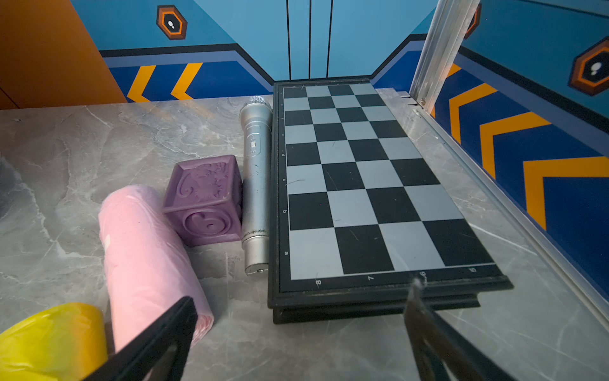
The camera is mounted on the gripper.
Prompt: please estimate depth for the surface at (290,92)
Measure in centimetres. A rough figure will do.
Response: It's about 33 centimetres away.

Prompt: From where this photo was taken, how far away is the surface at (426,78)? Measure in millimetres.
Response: Depth: 417 millimetres.

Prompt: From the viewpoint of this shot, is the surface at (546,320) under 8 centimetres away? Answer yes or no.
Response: no

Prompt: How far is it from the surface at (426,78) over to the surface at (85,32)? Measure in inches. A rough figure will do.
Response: Best guess: 24 inches.

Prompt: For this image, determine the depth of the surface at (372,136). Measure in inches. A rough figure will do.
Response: I'd estimate 10 inches.

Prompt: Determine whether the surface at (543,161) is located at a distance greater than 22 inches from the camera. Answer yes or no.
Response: no

